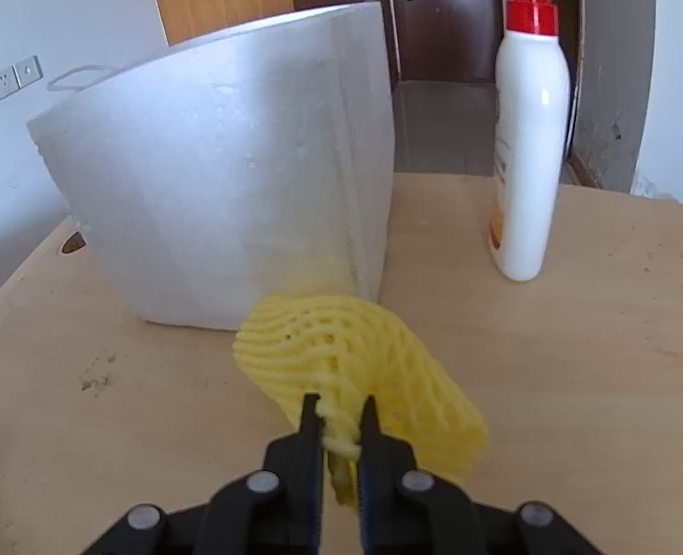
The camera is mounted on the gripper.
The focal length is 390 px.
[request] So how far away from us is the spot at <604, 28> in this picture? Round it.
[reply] ~114 cm.
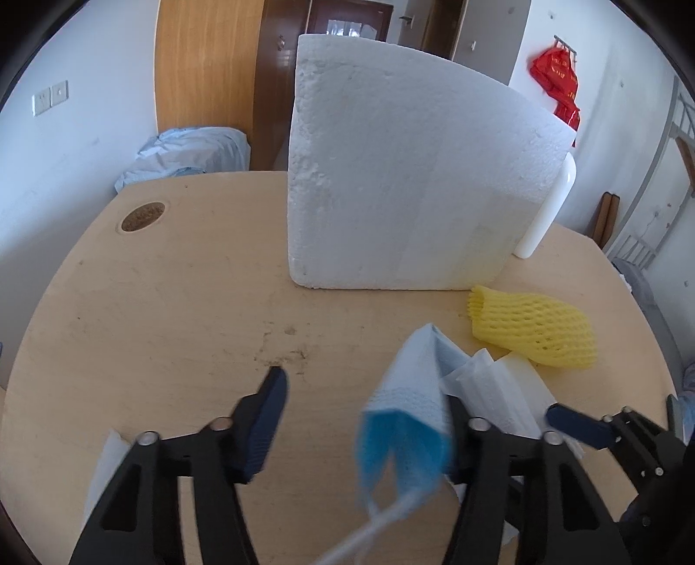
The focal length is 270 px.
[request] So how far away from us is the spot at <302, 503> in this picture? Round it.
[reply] ~10 cm.
